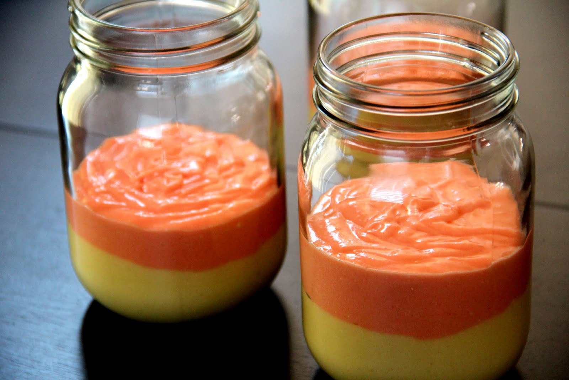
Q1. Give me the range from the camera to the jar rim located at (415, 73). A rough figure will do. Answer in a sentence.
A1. From the viewpoint of this photo, the jar rim located at (415, 73) is 43 cm away.

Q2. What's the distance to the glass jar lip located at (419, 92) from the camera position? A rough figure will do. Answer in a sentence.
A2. The glass jar lip located at (419, 92) is at a depth of 37 cm.

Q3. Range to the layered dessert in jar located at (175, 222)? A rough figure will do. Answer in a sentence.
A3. The depth of the layered dessert in jar located at (175, 222) is 44 cm.

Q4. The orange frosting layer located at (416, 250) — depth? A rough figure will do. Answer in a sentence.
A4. The distance from the camera to the orange frosting layer located at (416, 250) comes out to 40 cm.

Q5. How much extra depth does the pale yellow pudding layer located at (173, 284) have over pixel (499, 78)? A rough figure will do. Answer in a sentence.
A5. From the camera, the pale yellow pudding layer located at (173, 284) is more distant than pixel (499, 78) by 7 cm.

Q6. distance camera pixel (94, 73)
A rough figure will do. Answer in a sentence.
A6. The camera sees pixel (94, 73) at a depth of 45 cm.

